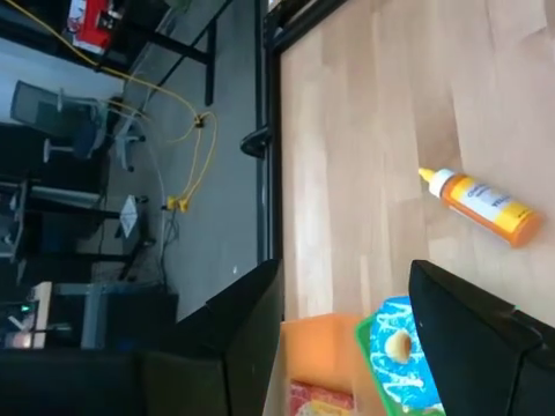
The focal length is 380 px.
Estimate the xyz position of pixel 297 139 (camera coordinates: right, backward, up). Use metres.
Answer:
(0.032, -0.573, 0.105)

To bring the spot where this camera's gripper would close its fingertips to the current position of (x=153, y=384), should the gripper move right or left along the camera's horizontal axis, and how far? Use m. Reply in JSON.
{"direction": "left", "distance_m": 0.032}

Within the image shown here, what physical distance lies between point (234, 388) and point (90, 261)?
3.732 metres

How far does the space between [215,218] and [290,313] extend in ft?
6.672

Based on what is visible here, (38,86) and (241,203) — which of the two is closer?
(241,203)

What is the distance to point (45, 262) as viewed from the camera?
124.85 inches

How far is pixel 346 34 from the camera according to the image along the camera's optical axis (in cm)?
51.9

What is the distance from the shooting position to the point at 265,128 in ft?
1.966

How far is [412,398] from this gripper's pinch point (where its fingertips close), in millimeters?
210

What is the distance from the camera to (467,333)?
0.070 meters

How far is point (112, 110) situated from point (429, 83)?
4698 millimetres

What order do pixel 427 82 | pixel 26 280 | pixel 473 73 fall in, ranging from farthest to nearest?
1. pixel 26 280
2. pixel 427 82
3. pixel 473 73

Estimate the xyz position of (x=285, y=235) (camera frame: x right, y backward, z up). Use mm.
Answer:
(13, -565, -41)

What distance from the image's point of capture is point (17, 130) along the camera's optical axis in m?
4.138

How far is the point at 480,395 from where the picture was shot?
0.216 ft

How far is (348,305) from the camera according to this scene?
17.51 inches

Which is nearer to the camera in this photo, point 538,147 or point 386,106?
point 538,147

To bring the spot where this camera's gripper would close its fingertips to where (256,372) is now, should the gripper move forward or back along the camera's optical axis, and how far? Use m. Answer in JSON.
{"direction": "back", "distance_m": 0.031}

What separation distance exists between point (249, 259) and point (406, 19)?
70.56 inches

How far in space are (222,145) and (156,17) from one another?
1926 millimetres

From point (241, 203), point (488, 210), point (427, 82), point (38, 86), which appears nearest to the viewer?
point (488, 210)

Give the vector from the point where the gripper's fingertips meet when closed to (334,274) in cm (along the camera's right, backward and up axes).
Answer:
(5.4, -36.4, -6.4)

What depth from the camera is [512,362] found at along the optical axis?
2.22 inches

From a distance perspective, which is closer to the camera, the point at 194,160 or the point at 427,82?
the point at 427,82

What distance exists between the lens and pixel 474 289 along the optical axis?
0.081 m

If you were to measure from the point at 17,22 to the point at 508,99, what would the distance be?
514.1cm

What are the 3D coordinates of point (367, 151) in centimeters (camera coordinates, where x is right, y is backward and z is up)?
(11.2, -45.7, 7.0)
